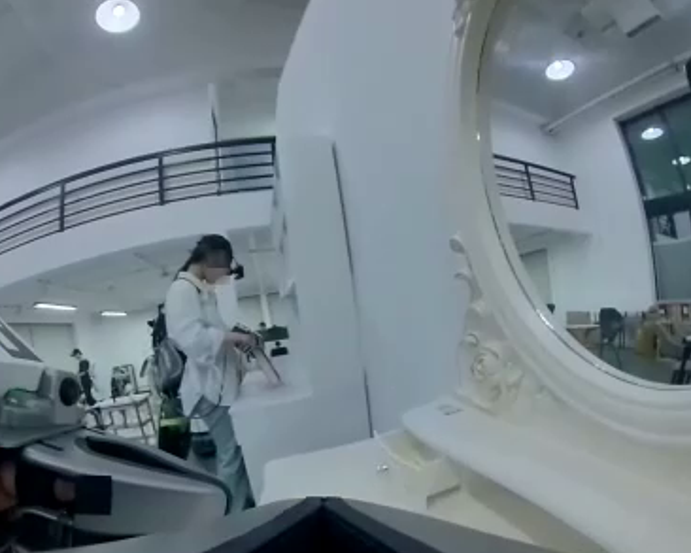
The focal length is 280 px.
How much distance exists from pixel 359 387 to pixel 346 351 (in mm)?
169

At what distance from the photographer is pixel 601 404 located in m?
0.24

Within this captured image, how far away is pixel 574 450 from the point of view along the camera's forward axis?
0.854 feet

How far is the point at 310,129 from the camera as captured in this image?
1707 millimetres

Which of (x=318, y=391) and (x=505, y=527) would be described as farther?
(x=318, y=391)

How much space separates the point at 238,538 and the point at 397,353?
835mm

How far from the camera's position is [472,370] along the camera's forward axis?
18.16 inches

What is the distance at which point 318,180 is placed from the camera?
1264mm

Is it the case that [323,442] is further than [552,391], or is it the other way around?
[323,442]

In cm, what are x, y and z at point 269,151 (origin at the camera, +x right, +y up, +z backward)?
(-97.4, 166.7, -373.8)

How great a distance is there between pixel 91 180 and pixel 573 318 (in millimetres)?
4714

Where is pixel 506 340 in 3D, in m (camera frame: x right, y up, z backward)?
(0.250, -0.088, -0.402)

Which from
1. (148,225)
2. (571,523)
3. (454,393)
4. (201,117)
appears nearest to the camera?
(571,523)

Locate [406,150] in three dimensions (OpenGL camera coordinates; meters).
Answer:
(0.145, 0.308, -0.692)

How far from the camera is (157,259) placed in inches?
140.91

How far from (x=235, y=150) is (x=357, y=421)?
374.6 centimetres

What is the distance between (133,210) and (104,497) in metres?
4.10

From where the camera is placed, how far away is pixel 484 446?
33.3 cm

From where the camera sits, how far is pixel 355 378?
3.776 ft

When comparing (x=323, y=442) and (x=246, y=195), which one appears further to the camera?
(x=246, y=195)

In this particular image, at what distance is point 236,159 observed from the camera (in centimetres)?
363.8

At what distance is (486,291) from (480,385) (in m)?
0.17

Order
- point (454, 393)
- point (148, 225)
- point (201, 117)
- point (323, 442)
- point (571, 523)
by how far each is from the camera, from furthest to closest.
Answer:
point (201, 117), point (148, 225), point (323, 442), point (454, 393), point (571, 523)
